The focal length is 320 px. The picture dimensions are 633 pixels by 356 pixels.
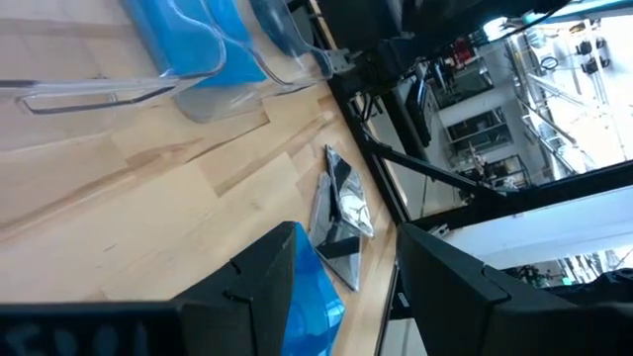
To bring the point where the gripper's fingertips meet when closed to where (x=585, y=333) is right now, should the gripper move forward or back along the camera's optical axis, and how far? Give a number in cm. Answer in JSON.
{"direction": "back", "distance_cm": 6.9}

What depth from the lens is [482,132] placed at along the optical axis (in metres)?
4.55

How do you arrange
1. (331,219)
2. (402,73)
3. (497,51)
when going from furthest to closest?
(497,51)
(402,73)
(331,219)

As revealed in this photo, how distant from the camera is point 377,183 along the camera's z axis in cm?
77.3

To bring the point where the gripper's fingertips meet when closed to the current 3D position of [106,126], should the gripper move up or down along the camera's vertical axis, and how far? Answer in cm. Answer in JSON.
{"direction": "up", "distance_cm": 6.3}

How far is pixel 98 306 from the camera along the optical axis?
35mm

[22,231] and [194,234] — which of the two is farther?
[194,234]

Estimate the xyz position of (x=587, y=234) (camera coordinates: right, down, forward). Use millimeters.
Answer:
(2720, 540, 3207)

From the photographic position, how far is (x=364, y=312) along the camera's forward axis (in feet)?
1.62

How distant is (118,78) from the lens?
27.4 cm

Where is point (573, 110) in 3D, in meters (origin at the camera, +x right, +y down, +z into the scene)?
(3.244, -0.912, 4.049)

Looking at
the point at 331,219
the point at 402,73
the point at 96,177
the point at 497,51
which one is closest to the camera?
the point at 96,177

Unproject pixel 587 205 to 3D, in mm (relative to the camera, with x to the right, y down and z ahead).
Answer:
(2715, 239, 3201)

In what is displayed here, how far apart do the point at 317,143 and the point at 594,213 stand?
3789 millimetres

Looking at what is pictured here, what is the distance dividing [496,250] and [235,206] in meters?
3.99

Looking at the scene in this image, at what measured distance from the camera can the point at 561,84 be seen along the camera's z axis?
409.6 centimetres

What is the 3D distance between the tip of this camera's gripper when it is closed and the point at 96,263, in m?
0.20

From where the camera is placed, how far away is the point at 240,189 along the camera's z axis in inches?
14.83

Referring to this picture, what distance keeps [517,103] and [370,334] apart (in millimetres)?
4827

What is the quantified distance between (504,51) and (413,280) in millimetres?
5267

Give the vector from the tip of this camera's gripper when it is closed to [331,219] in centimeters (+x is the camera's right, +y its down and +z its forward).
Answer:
(1.0, 4.0, 39.8)

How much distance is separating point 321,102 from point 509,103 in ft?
15.03

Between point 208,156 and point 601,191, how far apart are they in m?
0.60

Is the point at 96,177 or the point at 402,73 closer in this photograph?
the point at 96,177

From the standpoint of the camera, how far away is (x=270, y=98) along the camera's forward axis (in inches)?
20.24

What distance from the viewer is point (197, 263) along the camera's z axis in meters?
0.29

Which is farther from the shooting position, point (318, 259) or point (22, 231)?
point (318, 259)
